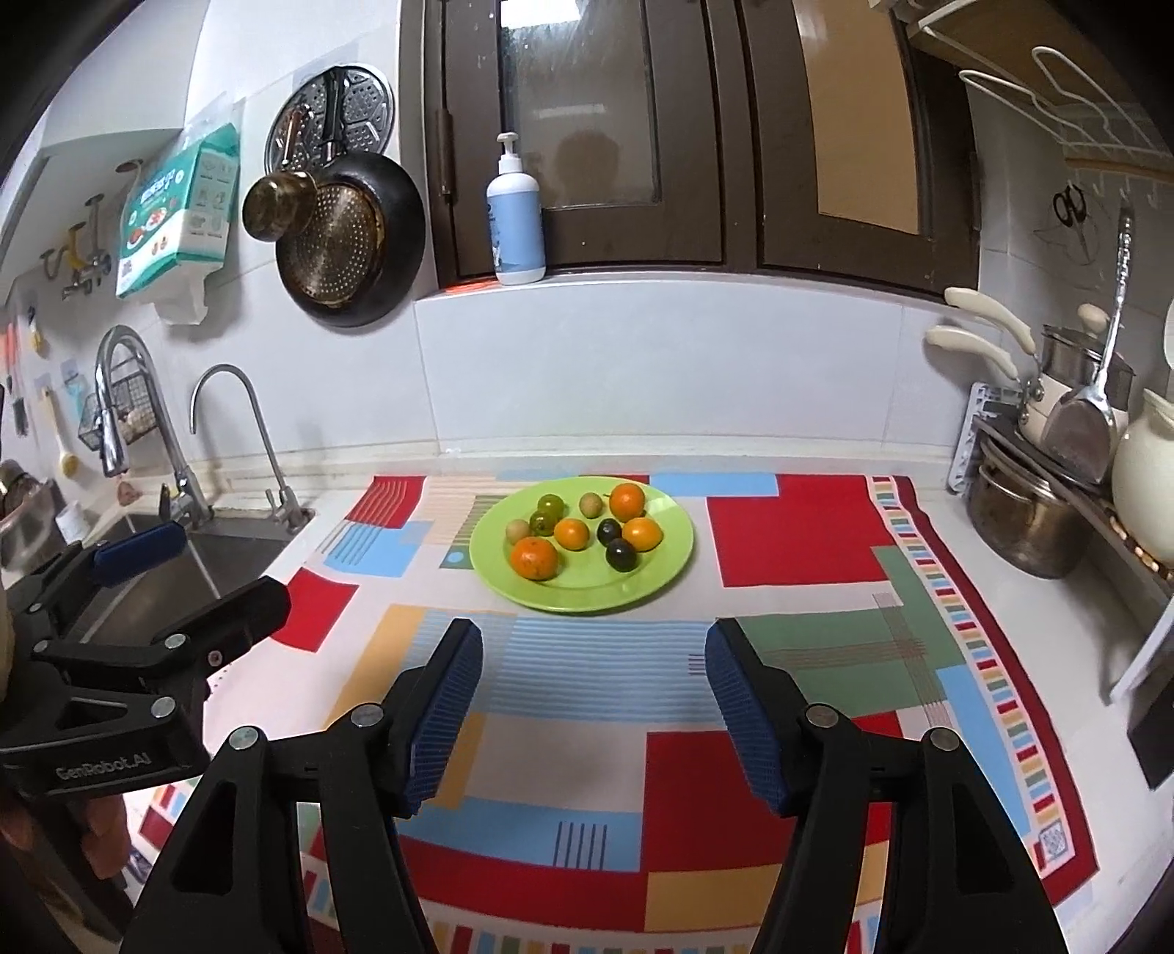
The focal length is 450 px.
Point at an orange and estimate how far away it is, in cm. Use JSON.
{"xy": [532, 558], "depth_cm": 39.8}
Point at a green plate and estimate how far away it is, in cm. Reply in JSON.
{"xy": [585, 584], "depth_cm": 40.3}
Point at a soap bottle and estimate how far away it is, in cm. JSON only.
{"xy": [515, 207], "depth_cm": 41.3}
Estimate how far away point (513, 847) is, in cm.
20.6
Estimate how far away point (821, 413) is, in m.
0.50
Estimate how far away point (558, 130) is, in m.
0.42
